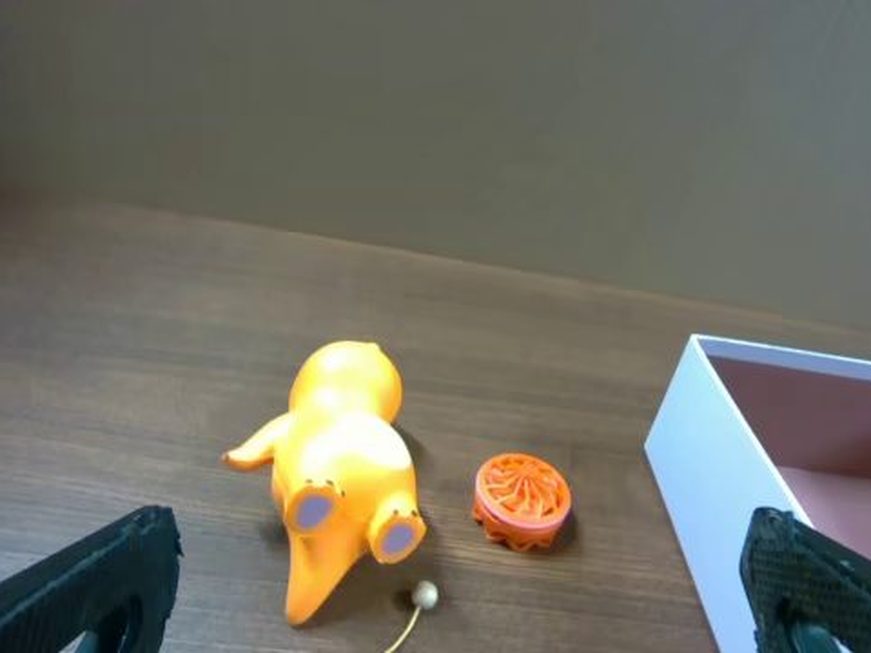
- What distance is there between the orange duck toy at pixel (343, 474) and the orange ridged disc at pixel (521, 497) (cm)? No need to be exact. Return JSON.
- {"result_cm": 11}
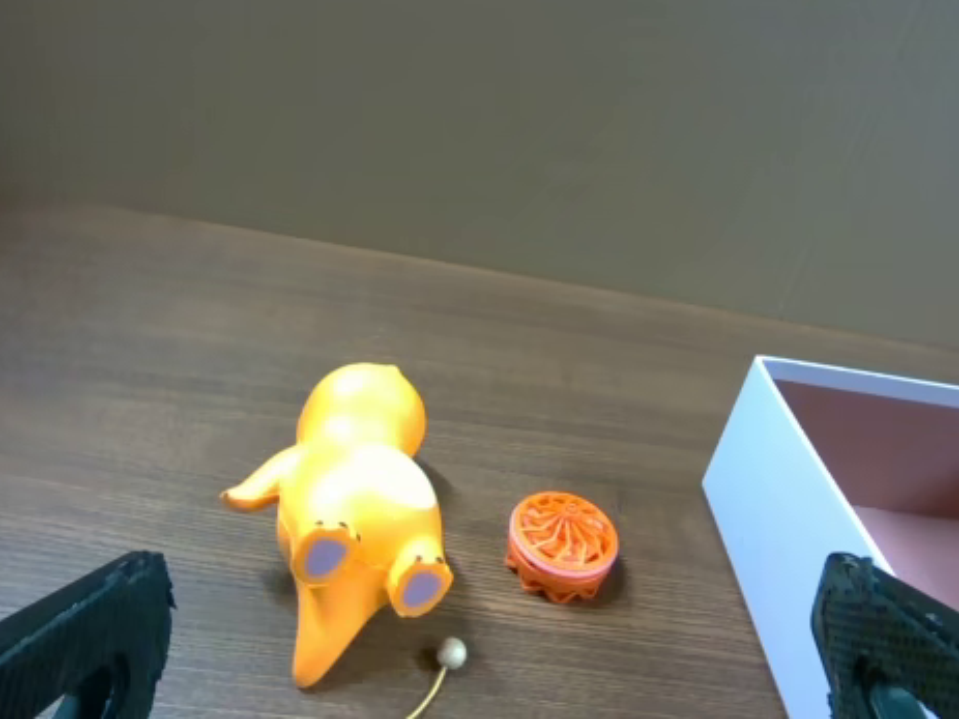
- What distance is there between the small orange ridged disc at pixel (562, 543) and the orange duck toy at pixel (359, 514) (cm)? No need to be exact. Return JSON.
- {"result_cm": 11}
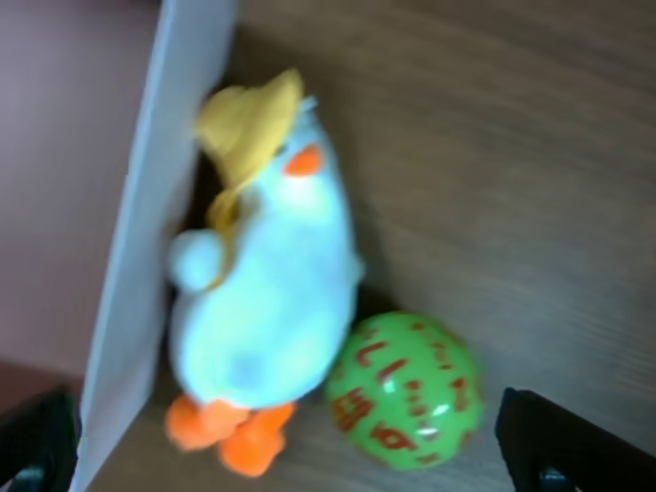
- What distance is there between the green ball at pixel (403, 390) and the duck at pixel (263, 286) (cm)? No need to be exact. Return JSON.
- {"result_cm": 6}
